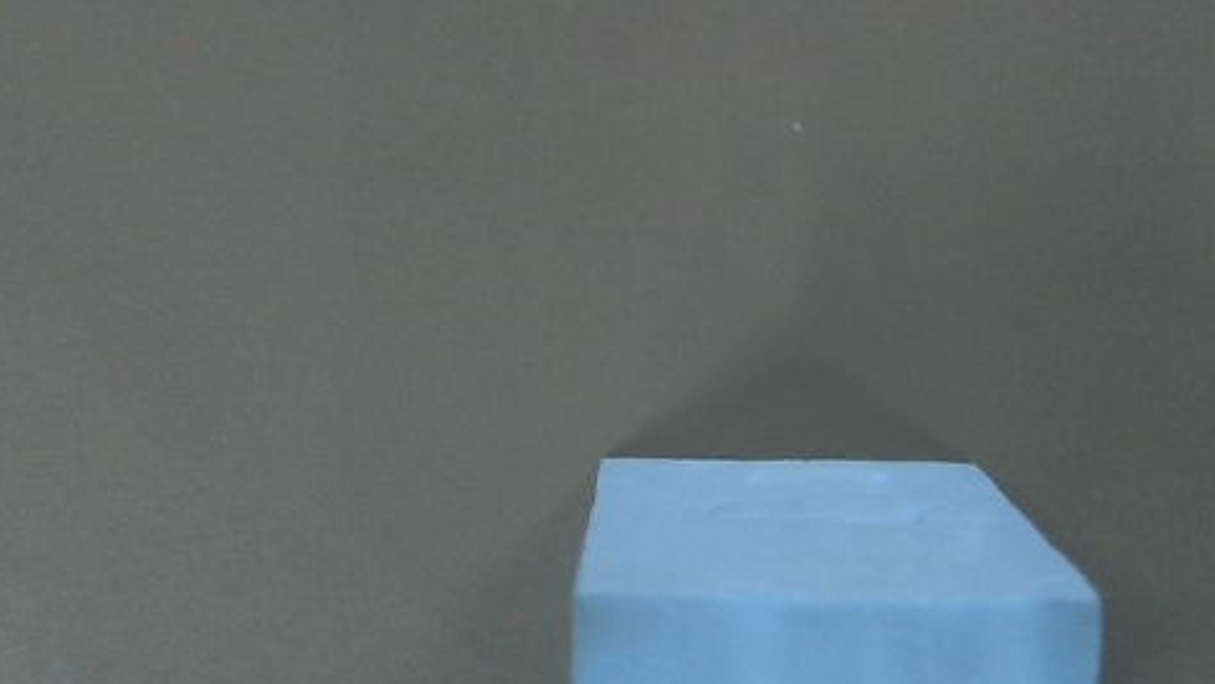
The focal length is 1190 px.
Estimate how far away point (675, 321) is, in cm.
19.8
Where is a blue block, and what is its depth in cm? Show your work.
Position in the image: (836, 659)
Edges: (575, 658), (1098, 658)
Span in pixels = 1098 - 575 = 523 px
True span ~ 6.2 cm
Depth = focal length * true span / span in pixels = 1190 * 6.2 / 523 = 14.1 cm
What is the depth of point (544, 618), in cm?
20.2
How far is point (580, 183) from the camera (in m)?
0.20
